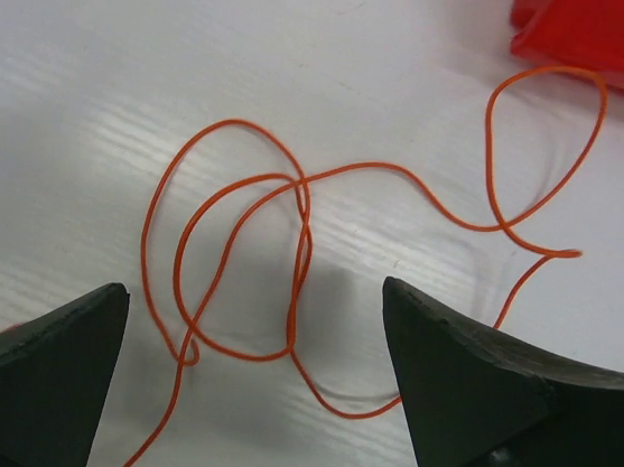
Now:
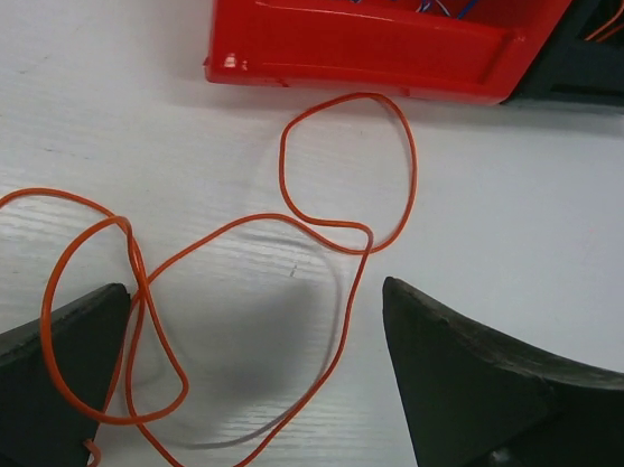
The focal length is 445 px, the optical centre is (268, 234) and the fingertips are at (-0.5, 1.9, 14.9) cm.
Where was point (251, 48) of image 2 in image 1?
[576, 31]
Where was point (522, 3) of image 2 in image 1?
out of view
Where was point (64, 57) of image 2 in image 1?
[375, 8]
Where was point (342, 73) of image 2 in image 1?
out of view
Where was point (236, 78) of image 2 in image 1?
[545, 57]
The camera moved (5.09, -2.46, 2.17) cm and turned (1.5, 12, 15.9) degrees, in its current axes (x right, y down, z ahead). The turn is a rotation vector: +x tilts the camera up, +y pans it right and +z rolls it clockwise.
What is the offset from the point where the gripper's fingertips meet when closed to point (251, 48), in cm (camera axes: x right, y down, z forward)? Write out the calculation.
In image 1: (576, 31)
Lens distortion: small
With the camera's turn undone = (576, 31) rotated by (-1.5, -12, -15.9) degrees = (397, 8)
Shift in x = 397 - 251 = 146 px
Pixels from centre = 397 - 268 = 129 px
Depth = (focal length * move right - pixels from centre * move ahead) / shift = (445 * 5.09 - 129 * 2.17) / 146 = (2265.05 - 279.93) / 146 = 1985.12 / 146 = 13.6 cm
Right of the camera = (x - centre x) * depth / focal length = (251 - 268) * 13.6 / 445 = -0.5 cm
Down from the camera = (y - centre y) * depth / focal length = (48 - 234) * 13.6 / 445 = -5.7 cm
Offset = (right, down, depth) - fingertips = (-0.5, -5.7, 13.6) - (-0.5, 1.9, 14.9) = (0.0, -7.6, -1.3) cm
Between the fingers? no
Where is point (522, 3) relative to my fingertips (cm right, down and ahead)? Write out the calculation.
In image 1: out of view, so can't triangulate
Depth ≈ 15.7 cm
Right of the camera ≈ 9.1 cm
Down from the camera ≈ -8.3 cm
Offset = (right, down, depth) - fingertips = (9.1, -8.3, 15.7) - (-0.5, 1.9, 14.9) = (9.6, -10.2, 0.8) cm
Between the fingers? no
